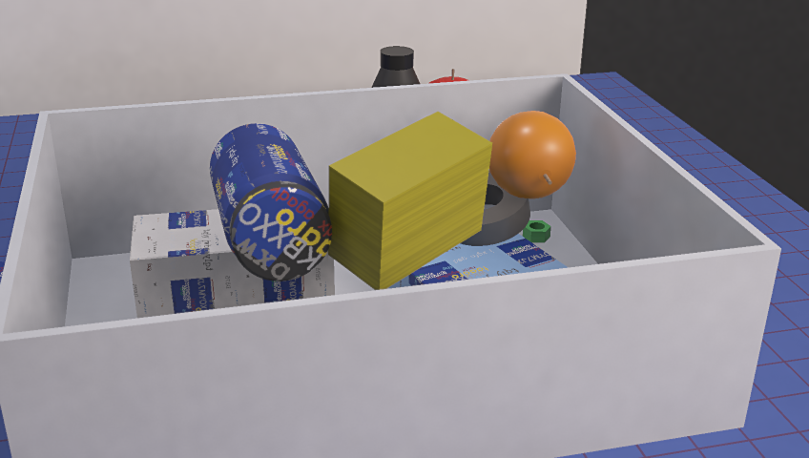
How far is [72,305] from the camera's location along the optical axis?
688 mm

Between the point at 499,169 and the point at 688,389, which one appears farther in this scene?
the point at 499,169

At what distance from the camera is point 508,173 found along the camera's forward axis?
0.677 metres

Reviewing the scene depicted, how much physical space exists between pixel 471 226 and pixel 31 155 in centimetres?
28.4

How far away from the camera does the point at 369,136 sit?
0.762m

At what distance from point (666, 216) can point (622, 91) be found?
50.3 cm

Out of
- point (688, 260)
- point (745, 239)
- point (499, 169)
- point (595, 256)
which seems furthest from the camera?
point (595, 256)

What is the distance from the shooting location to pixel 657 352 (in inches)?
21.22

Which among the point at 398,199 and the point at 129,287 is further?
the point at 129,287

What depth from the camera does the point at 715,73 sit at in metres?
3.531

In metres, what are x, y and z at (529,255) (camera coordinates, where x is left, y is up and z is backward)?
(-0.089, -0.019, -0.697)

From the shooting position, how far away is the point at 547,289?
502mm

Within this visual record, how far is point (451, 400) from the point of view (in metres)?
0.519

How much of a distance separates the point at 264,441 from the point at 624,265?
0.205 metres

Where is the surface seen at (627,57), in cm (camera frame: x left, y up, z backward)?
(-83.5, 64.2, -369.1)

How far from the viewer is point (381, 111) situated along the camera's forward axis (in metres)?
0.755

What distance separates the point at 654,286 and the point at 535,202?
1.028 ft
